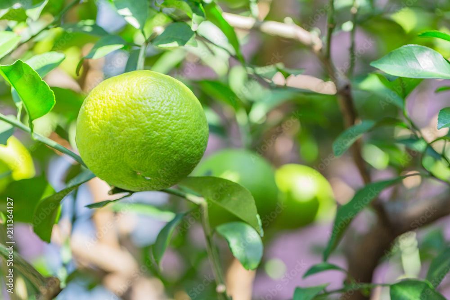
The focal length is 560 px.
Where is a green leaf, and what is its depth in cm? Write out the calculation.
Pixel: (354, 210)
Edges: (323, 260), (403, 176)
Size in pixels = sqrt((403 - 323)**2 + (260 - 176)**2) = 116 px
True size ~ 7.0 cm
Depth = focal length * true size / size in pixels = 560 * 7.0 / 116 = 33.8 cm
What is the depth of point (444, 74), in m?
0.279
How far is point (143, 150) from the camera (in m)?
0.273
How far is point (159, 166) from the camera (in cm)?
27.7
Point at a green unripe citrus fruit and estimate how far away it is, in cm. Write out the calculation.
Pixel: (141, 131)
Edges: (76, 129), (208, 132)
Size in pixels = sqrt((208 - 76)**2 + (132 - 129)**2) = 132 px
True size ~ 6.5 cm
Depth = focal length * true size / size in pixels = 560 * 6.5 / 132 = 27.6 cm
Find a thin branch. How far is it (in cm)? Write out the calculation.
Pixel: (275, 29)
Edges: (222, 15), (321, 42)
Size in pixels = sqrt((321 - 222)**2 + (42 - 15)**2) = 103 px
True size ~ 7.0 cm
Depth = focal length * true size / size in pixels = 560 * 7.0 / 103 = 38.1 cm
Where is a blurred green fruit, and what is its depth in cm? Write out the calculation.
Pixel: (244, 176)
Edges: (203, 159), (277, 200)
Size in pixels = sqrt((277 - 203)**2 + (200 - 159)**2) = 85 px
True size ~ 5.7 cm
Depth = focal length * true size / size in pixels = 560 * 5.7 / 85 = 37.6 cm
